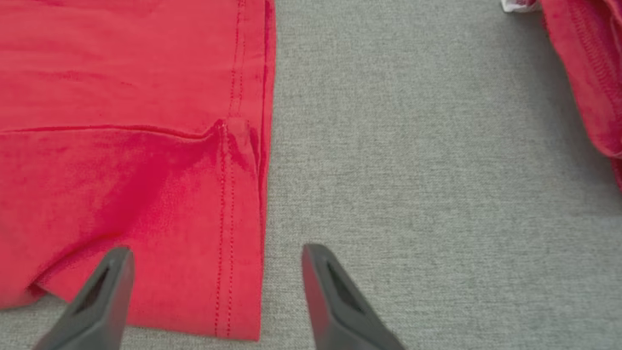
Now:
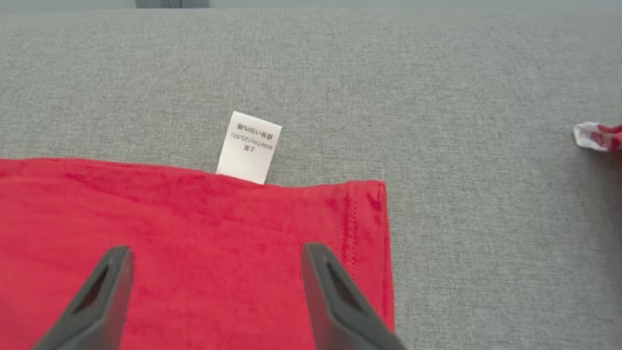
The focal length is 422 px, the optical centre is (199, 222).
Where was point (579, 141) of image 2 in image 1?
[506, 7]
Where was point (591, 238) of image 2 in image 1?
[516, 81]
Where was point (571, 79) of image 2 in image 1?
out of view
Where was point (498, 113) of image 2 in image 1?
out of view
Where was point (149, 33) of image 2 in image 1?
out of view
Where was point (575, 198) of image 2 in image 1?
[502, 52]
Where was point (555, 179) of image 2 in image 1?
[485, 38]
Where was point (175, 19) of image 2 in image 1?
out of view
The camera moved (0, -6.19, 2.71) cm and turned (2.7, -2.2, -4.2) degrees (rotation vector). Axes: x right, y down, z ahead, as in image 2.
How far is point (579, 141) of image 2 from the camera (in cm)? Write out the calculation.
Same point in image 1: (506, 7)
Lens distortion: too large to triangulate
Estimated depth ≈ 22.4 cm
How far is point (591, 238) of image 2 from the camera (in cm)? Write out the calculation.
Same point in image 1: (516, 81)
Lens distortion: too large to triangulate
Estimated depth ≈ 19.6 cm
